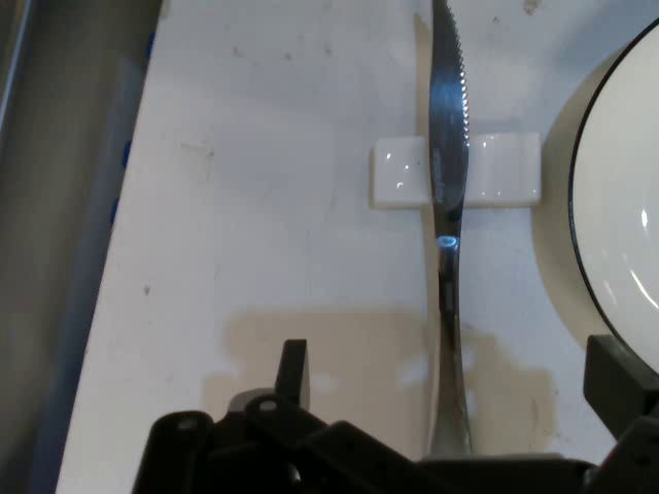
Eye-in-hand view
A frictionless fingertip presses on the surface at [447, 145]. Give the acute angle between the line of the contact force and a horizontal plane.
75°
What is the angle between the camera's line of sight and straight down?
12°
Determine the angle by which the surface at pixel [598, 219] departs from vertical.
57°
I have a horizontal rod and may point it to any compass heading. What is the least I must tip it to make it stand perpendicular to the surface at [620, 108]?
51°
